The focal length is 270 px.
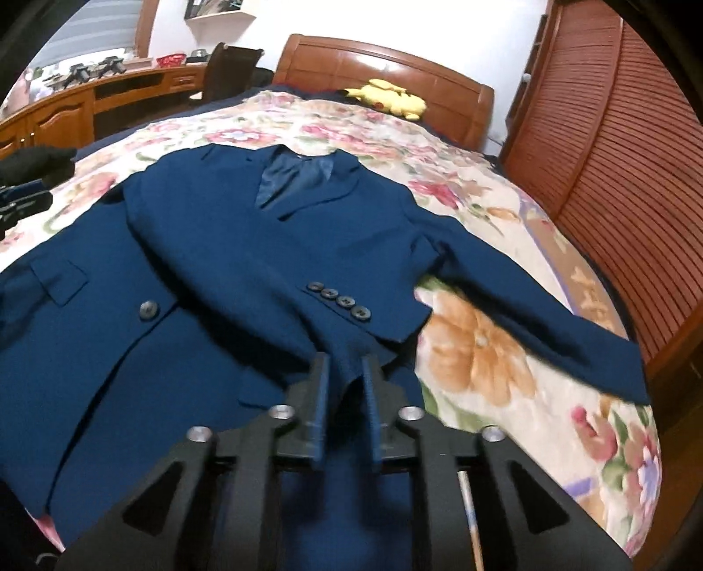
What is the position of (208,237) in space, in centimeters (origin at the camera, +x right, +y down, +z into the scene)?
(-12.6, -5.0, 22.8)

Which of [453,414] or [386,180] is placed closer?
[453,414]

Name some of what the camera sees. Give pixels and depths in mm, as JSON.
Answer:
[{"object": "floral blanket", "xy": [479, 347], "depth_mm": 251}]

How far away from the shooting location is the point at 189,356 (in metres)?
0.16

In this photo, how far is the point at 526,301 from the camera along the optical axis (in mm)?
269

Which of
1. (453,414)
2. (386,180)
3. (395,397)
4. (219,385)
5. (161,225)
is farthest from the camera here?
(386,180)

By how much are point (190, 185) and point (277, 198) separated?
0.13m

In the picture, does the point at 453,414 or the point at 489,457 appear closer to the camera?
the point at 489,457

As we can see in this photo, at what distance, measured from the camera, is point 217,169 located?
377 mm

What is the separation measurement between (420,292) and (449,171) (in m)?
0.68

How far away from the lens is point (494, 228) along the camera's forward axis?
50.8 centimetres

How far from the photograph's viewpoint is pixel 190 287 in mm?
187

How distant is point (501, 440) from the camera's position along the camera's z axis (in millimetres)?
60

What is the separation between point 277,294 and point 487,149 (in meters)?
2.06

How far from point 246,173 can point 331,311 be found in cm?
32.4

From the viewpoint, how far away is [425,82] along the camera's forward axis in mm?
1317

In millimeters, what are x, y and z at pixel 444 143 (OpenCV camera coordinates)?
(559, -820, 1270)

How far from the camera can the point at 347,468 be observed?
0.13 meters
